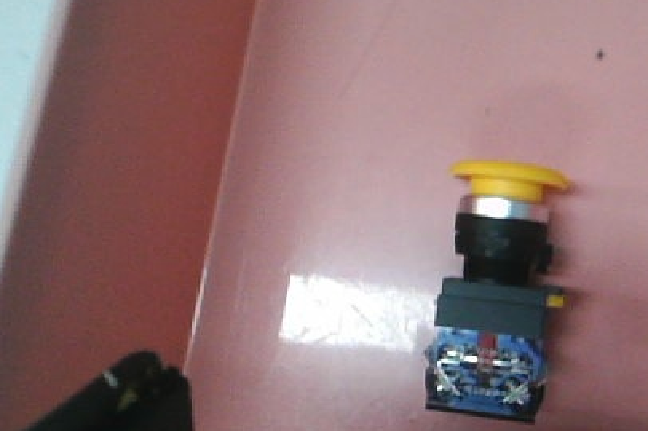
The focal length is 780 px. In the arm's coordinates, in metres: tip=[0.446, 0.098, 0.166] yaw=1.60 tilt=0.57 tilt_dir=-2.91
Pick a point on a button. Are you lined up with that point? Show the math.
Button: pixel (498, 305)
Spot straight below the gripper: (497, 375)
Offset right in the picture ≈ 0.001 m
Offset up in the picture ≈ 0.020 m
Picture right, in the arm's axes = (cos(yaw), sin(yaw)) = (cos(1.60), sin(1.60)) = (-0.029, 1.000)
Picture up, in the arm's axes = (-sin(yaw), cos(yaw)) = (-1.000, -0.029)
Move = offset right × picture right + offset up × picture up = 0.001 × (-0.029, 1.000) + 0.020 × (-1.000, -0.029) = (-0.020, 0.000) m
Target = tip + move = (0.446, 0.098) + (-0.020, 0.000) = (0.426, 0.098) m
Length of the move = √((-0.020)² + 0.000²) = 0.02000 m
Lined up (within 0.02 m)? 0.02000 ≥ 0.02, so no
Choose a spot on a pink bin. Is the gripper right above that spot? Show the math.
Pink bin: pixel (642, 34)
Spot straight below the gripper: (497, 375)
Offset right in the picture ≈ 0.051 m
Offset up in the picture ≈ 0.113 m
Picture right, in the arm's axes = (cos(yaw), sin(yaw)) = (cos(1.60), sin(1.60)) = (-0.029, 1.000)
Picture up, in the arm's axes = (-sin(yaw), cos(yaw)) = (-1.000, -0.029)
Move = offset right × picture right + offset up × picture up = 0.051 × (-0.029, 1.000) + 0.113 × (-1.000, -0.029) = (-0.114, 0.048) m
Target = tip + move = (0.446, 0.098) + (-0.114, 0.048) = (0.332, 0.146) m
Length of the move = √((-0.114)² + 0.048²) = 0.124 m
Lined up (within 0.02 m)? 0.124 ≥ 0.02, so no
